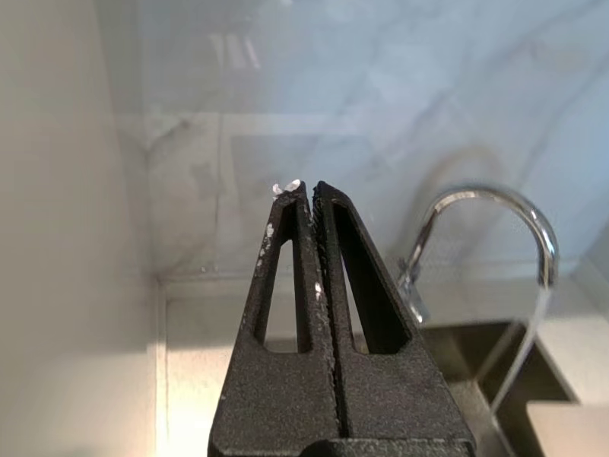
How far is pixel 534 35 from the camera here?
64.6cm

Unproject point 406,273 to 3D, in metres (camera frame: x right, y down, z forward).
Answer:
(0.172, 0.076, 0.863)

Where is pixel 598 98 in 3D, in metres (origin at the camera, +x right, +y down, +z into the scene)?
(0.429, -0.191, 0.748)

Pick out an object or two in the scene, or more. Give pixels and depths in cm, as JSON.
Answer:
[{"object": "faucet", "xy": [547, 249], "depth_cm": 66.6}]

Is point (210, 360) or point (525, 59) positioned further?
point (210, 360)

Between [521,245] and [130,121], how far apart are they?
0.75 metres

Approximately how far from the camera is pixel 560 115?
2.479ft

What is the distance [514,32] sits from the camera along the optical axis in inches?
25.03

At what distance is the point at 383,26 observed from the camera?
0.59m

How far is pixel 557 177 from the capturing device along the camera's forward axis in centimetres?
85.8

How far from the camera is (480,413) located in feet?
3.47

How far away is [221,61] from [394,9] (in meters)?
0.21

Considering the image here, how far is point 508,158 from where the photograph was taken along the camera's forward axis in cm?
80.0

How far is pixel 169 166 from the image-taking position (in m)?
0.68

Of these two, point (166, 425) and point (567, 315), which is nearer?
point (166, 425)

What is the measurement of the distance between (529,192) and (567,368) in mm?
323

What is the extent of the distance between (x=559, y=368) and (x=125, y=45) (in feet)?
2.87

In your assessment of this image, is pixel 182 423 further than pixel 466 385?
No
